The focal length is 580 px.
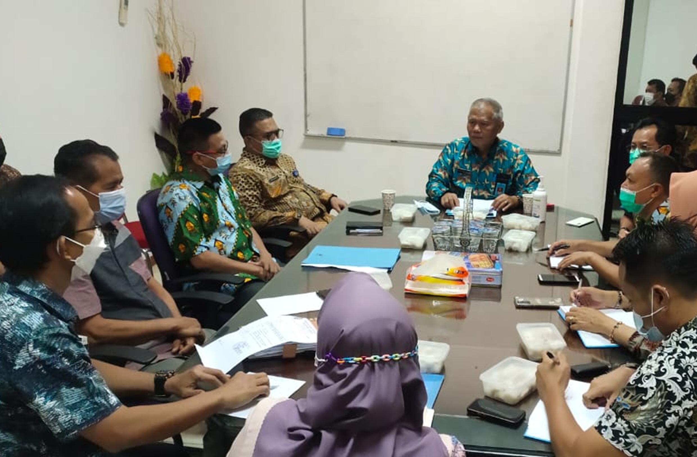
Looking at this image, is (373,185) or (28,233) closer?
(28,233)

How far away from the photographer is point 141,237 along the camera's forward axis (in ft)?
11.0

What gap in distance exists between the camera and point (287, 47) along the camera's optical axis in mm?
4375

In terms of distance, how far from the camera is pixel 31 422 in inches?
45.0

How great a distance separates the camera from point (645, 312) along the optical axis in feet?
3.86

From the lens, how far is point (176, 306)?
2.13m

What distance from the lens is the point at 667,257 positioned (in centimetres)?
112

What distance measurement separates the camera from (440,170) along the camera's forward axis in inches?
132

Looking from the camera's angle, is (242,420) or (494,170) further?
(494,170)

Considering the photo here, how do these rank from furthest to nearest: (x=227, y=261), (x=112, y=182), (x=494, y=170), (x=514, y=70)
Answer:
1. (x=514, y=70)
2. (x=494, y=170)
3. (x=227, y=261)
4. (x=112, y=182)

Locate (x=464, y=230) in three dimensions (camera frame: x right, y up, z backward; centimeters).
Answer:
(46, -1, -227)

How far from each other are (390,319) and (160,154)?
3862 mm

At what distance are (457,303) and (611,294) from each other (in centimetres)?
45

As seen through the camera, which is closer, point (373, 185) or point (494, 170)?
point (494, 170)

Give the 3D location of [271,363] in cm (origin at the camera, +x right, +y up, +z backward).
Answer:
(-19, -33, -142)

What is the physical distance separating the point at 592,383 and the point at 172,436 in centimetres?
95

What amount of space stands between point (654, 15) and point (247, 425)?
13.6 ft

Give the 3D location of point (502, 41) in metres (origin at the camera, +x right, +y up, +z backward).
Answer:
(1.08, 1.30, -4.02)

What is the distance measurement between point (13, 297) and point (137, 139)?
322 centimetres

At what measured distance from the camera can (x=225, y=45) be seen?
4461 mm

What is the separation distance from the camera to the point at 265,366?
141cm

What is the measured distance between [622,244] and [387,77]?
3.28 metres

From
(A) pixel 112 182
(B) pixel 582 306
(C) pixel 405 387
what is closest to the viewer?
(C) pixel 405 387
